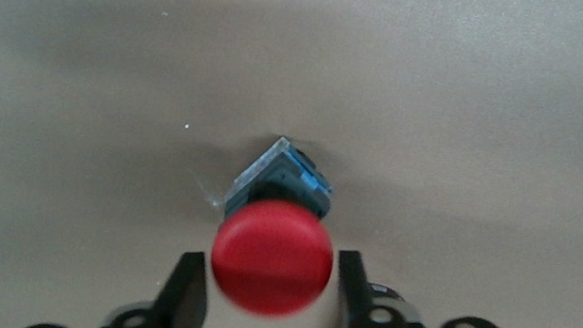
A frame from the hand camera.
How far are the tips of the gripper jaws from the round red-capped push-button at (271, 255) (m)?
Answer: 0.024 m
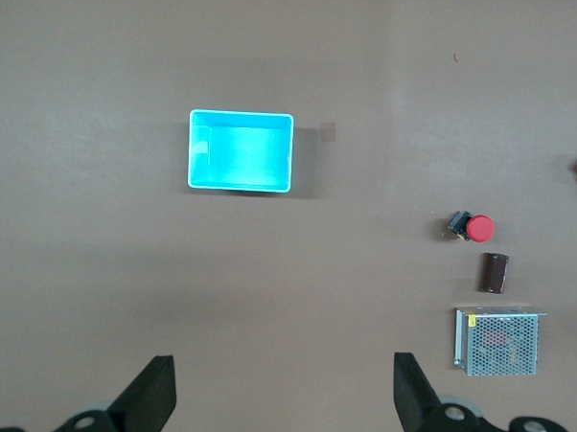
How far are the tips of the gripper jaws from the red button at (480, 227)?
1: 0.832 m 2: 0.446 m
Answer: 2
